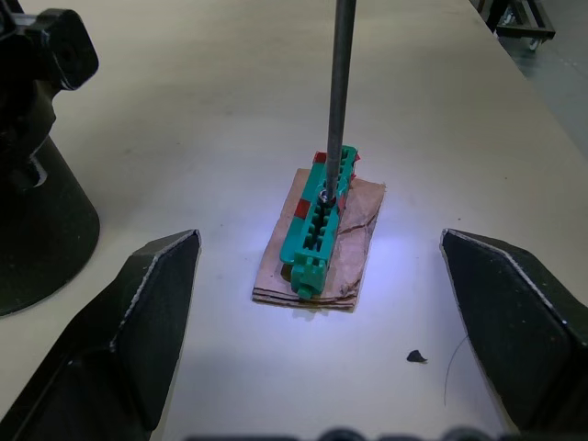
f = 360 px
The distance between the camera and the spot at pixel (x=253, y=342) comes out to 88 millimeters.
The estimated depth of the spot at pixel (x=336, y=360) from the camera is 85 millimeters.
The estimated distance from the spot at pixel (x=253, y=342) to the brown rectangular block at (x=355, y=235) is 42 millimeters.
In this image, the depth of the brown rectangular block at (x=355, y=235) is roughly 107 millimeters.
The range from the camera to the spot at pixel (x=173, y=171) is 128 millimeters.
The spot at pixel (x=385, y=337) appears at a camera distance of 89 millimeters.
From where the picture was taken, the spot at pixel (x=168, y=365) is about 79 millimeters away.
